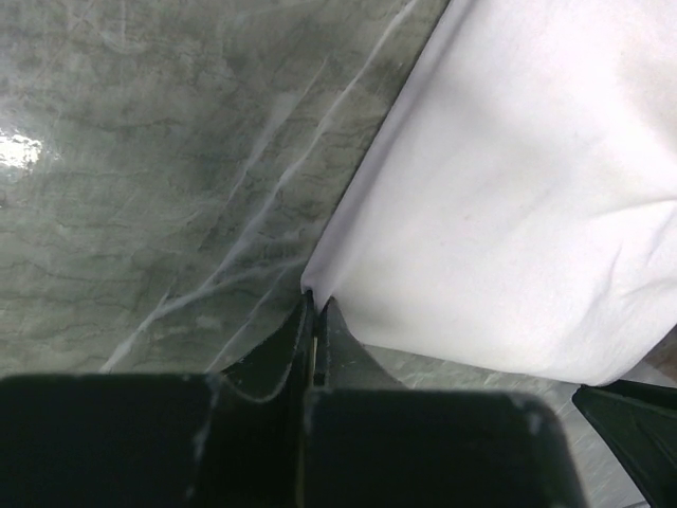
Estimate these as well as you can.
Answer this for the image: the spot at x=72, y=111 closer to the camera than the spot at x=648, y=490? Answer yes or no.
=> yes
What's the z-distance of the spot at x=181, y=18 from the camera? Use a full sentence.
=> The spot at x=181, y=18 sits 0.097 m from the camera.
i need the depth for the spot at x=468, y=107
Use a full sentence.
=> The camera sees the spot at x=468, y=107 at a depth of 0.136 m.
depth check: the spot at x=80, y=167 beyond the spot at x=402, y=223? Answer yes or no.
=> no
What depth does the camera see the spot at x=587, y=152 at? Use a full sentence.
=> The distance between the lens and the spot at x=587, y=152 is 0.161 m.
